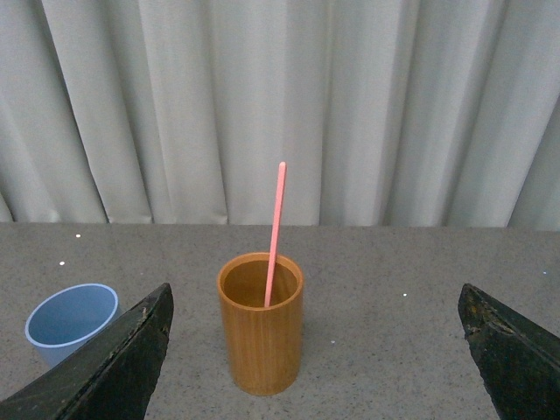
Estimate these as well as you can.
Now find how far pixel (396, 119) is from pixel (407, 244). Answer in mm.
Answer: Around 214 mm, point to point.
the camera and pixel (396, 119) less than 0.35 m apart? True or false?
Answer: False.
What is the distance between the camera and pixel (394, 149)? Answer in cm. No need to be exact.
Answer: Estimated at 62 cm.
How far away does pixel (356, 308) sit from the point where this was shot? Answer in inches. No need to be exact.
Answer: I'd estimate 19 in.
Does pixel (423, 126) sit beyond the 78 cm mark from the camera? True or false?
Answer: False.
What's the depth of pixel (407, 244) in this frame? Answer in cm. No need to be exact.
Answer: Depth: 60 cm.
